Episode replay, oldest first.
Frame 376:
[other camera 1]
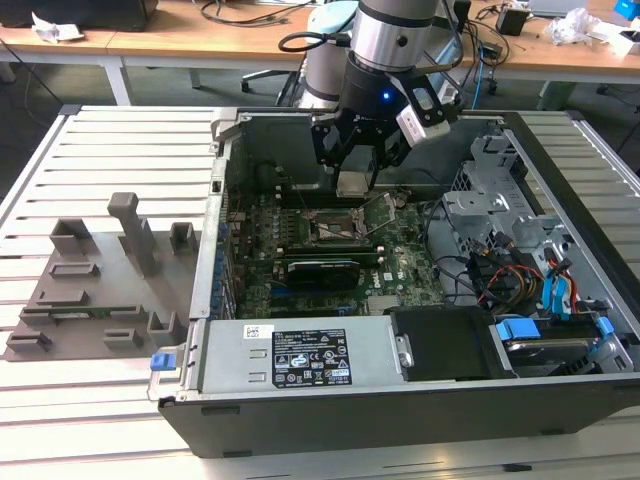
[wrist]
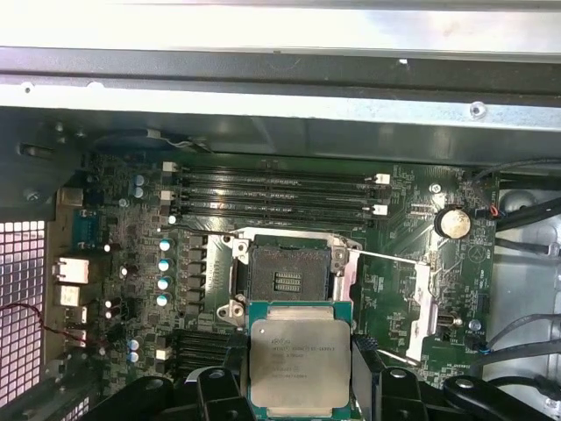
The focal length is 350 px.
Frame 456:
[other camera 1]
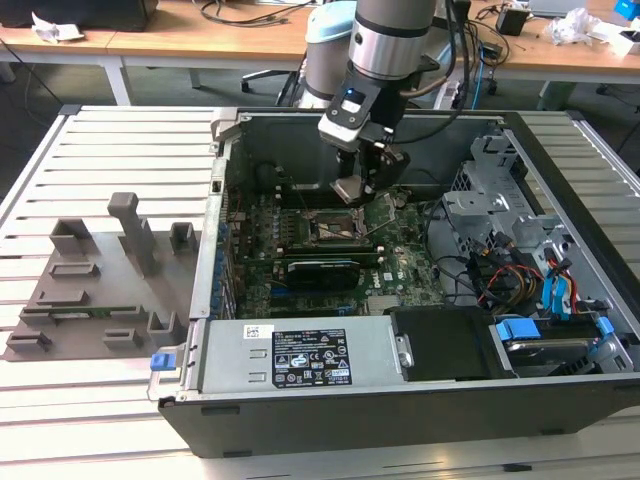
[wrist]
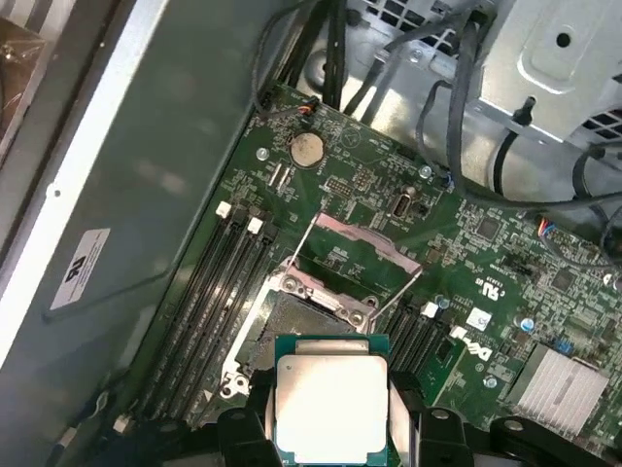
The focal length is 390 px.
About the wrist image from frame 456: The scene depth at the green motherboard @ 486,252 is 242 millimetres.
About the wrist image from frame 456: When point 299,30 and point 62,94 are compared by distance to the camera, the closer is point 62,94.
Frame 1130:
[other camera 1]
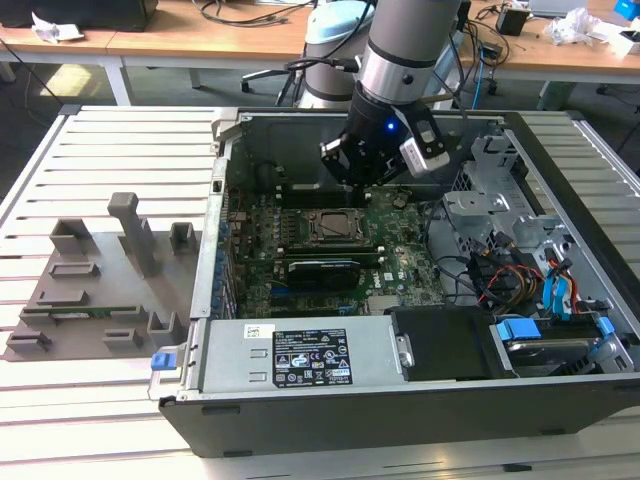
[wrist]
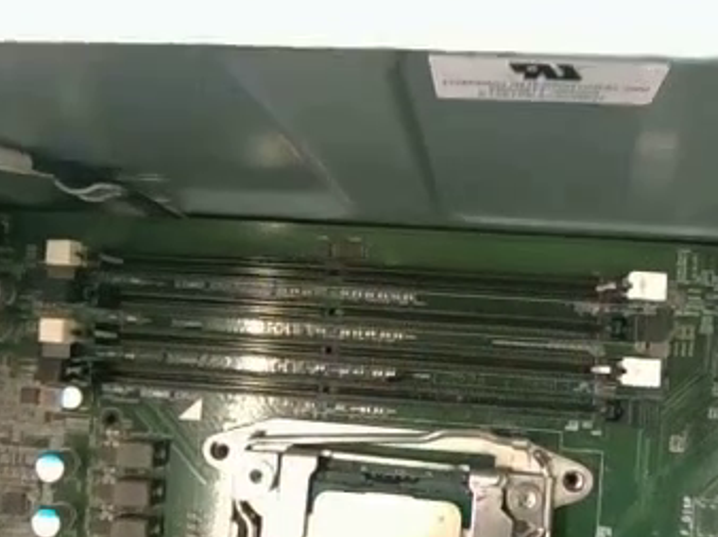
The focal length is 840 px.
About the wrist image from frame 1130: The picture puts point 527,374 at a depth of 217 millimetres.
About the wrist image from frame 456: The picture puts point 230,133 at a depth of 223 millimetres.
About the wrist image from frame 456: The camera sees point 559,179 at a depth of 252 millimetres.
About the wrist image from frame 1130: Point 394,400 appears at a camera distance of 222 millimetres.
